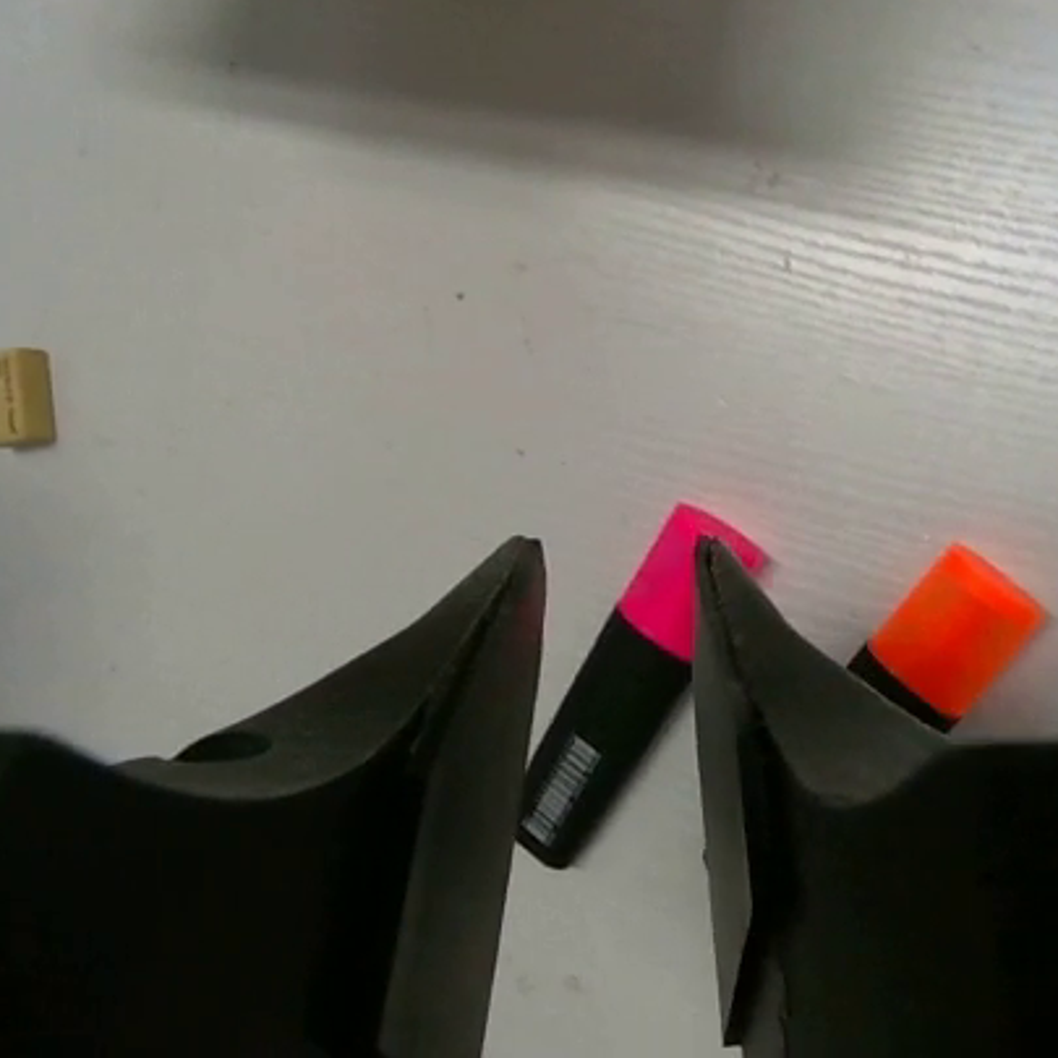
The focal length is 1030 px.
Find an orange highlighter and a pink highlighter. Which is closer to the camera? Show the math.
Orange highlighter: pixel (952, 628), depth: about 23.1 cm
Pink highlighter: pixel (628, 680), depth: about 26.2 cm
Comparison: 23.1 < 26.2
Closer: orange highlighter
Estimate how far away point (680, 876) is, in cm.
27.2
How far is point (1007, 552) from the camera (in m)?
0.24
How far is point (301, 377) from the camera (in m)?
0.32
